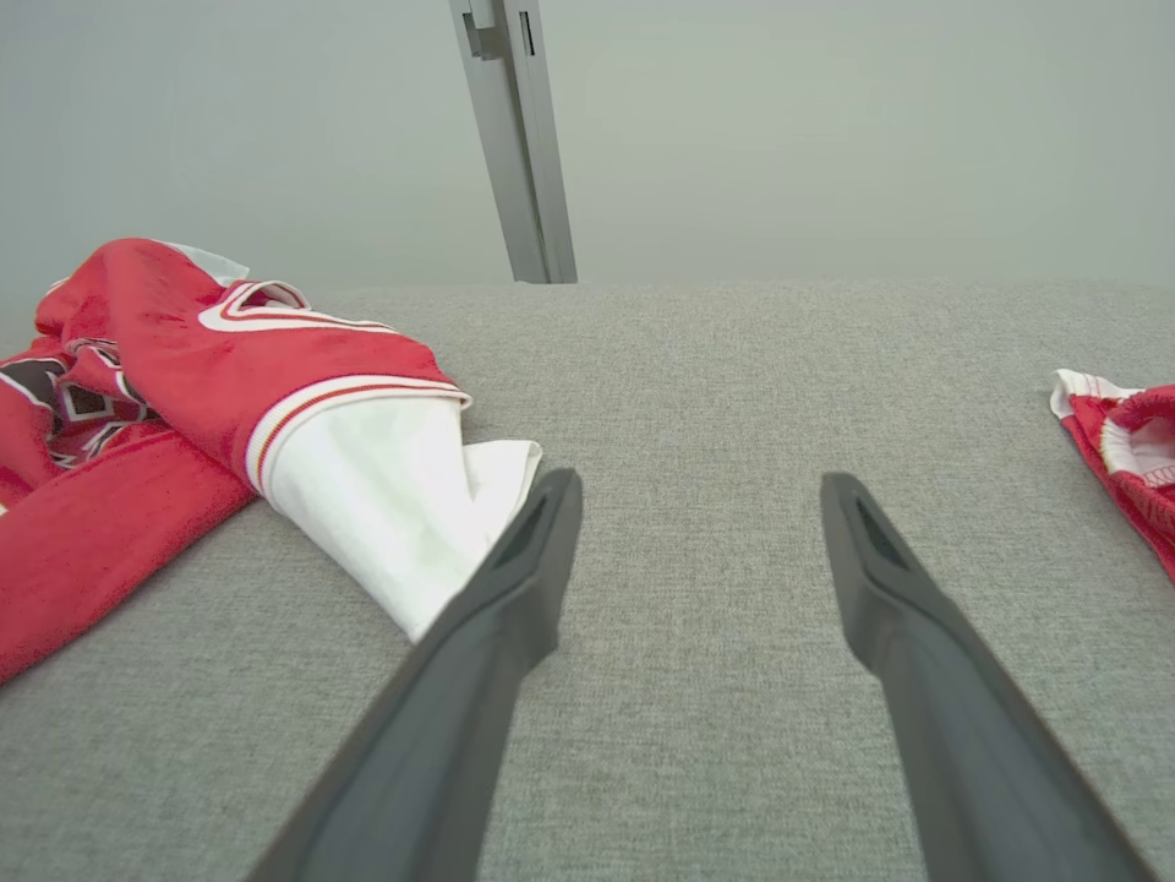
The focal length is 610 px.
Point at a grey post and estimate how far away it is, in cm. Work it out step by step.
Location: (515, 135)
Edges: (483, 145), (555, 134)
Span in pixels = sqrt((555 - 483)^2 + (145 - 134)^2) = 73 px
True span ≈ 7.5 cm
Depth = focal length * true span / span in pixels = 610 * 7.5 / 73 = 62.7 cm
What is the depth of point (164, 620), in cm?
18.7
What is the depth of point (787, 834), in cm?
13.9
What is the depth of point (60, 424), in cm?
23.3
